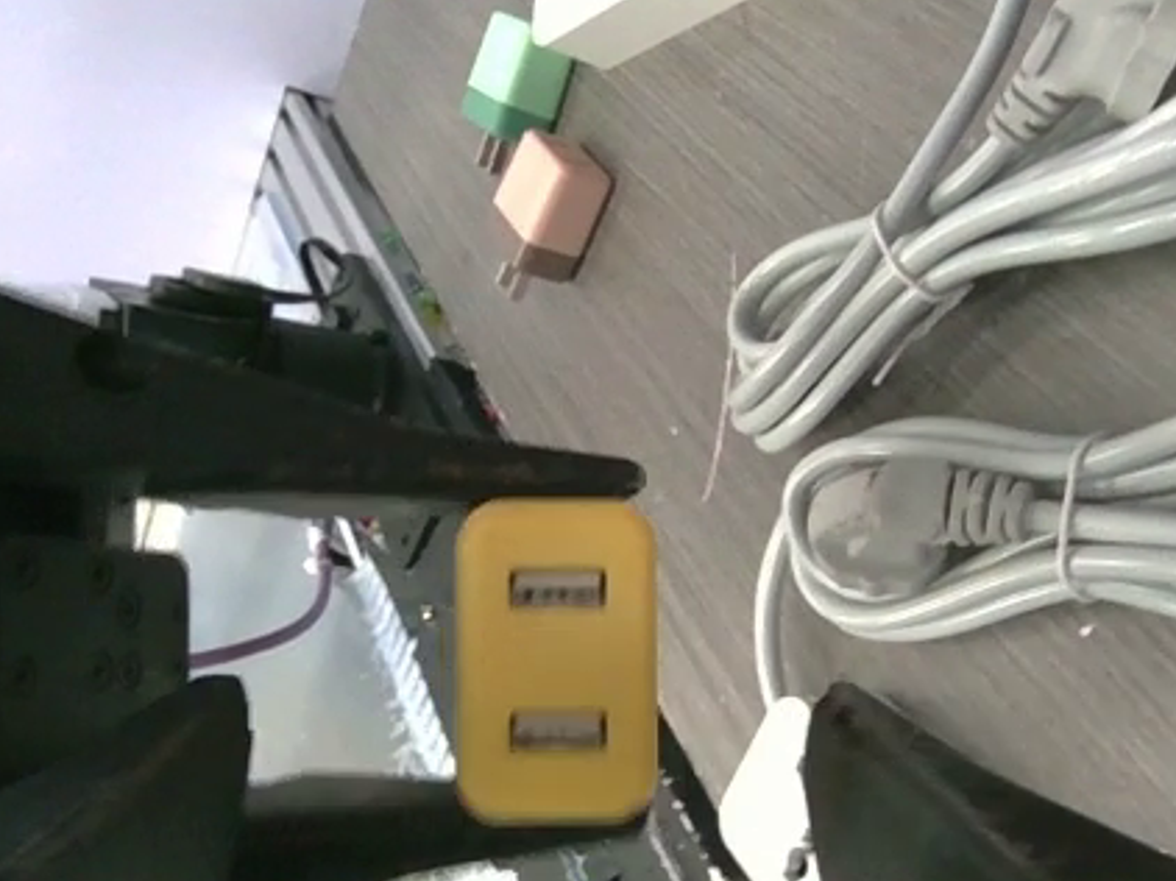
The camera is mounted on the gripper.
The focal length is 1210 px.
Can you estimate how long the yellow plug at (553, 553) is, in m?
0.041 m.
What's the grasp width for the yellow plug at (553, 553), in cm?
2.4 cm.
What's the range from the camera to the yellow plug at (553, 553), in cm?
15.1 cm.
